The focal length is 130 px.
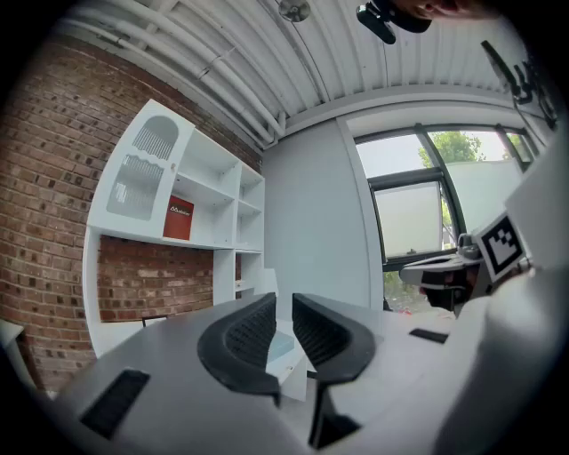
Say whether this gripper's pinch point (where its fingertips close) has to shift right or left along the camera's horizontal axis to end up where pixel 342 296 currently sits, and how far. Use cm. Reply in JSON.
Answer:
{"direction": "right", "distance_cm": 46.5}

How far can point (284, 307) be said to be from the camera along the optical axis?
118.5 centimetres

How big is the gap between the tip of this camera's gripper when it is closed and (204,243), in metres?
0.67

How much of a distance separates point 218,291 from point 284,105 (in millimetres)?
2059

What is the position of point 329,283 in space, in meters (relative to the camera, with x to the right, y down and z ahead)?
(0.377, 0.467, 1.041)

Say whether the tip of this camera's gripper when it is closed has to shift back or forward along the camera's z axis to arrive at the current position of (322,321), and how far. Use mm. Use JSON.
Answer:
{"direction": "back", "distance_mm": 40}

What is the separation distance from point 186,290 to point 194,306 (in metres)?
0.13

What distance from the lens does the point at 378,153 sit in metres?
1.32

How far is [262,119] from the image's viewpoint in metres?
1.35

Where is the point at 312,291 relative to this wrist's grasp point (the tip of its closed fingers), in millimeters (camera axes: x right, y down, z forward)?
(240, 514, 983)

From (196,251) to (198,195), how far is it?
1.327ft

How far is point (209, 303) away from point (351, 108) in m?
2.37

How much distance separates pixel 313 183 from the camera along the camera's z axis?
51.14 inches

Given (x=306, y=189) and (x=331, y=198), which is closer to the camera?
(x=331, y=198)

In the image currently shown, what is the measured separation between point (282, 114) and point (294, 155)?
2.022 ft

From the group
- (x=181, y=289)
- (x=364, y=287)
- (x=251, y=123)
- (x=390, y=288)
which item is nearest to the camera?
(x=181, y=289)

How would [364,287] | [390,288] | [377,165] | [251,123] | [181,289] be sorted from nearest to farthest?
1. [181,289]
2. [364,287]
3. [390,288]
4. [251,123]
5. [377,165]

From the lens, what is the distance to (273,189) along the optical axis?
1552mm

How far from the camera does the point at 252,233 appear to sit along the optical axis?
109.9cm

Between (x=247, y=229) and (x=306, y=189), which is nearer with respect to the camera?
(x=247, y=229)

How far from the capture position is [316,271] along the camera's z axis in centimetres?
111.7

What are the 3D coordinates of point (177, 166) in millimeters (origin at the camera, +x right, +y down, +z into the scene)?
(-508, -289, 510)

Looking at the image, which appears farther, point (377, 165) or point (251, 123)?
point (377, 165)

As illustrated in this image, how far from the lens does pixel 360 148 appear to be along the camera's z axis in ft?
4.72

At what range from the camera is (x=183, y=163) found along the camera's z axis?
0.75m

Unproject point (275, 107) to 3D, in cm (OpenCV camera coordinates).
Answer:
(-11.3, -152.2, 138.1)

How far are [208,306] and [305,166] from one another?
1.58 m
